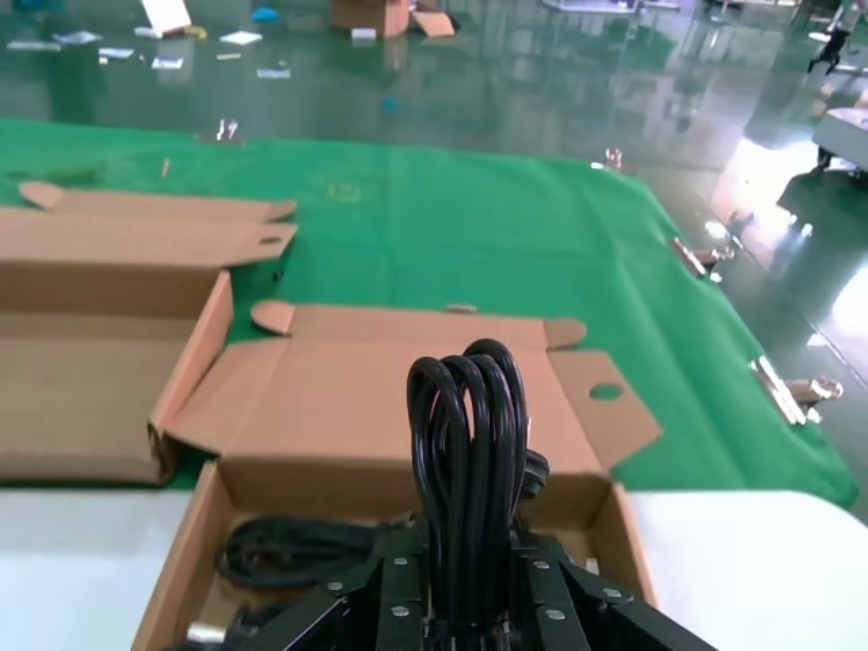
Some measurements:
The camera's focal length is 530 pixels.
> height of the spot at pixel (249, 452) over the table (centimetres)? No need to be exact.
5 cm
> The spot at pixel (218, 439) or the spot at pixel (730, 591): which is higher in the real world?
The spot at pixel (218, 439)
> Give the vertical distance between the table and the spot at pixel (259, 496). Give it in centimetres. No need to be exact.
2 cm
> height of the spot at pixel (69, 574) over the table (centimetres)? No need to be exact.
0 cm
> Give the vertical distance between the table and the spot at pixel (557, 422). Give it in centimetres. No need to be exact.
4 cm
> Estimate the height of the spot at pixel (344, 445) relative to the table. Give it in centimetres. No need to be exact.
5 cm
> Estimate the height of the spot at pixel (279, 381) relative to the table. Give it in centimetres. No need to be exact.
2 cm
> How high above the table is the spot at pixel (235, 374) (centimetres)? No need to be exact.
2 cm
